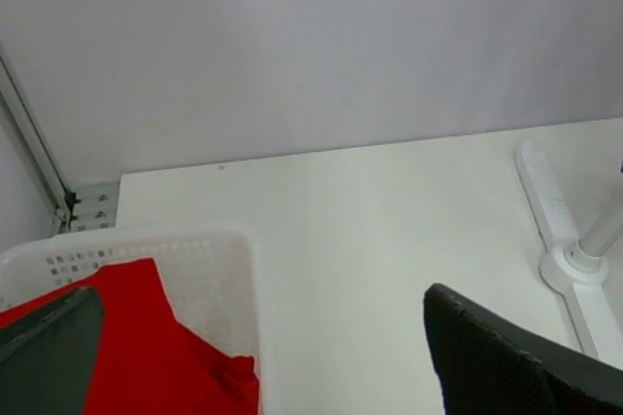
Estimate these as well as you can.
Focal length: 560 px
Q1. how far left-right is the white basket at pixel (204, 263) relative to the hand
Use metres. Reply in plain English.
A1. Laterally, the white basket at pixel (204, 263) lies away from the gripper tips by 0.051 metres left.

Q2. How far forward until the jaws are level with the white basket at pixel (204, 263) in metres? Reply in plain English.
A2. The gripper's remaining advance to be level with the white basket at pixel (204, 263) is 0.240 metres.

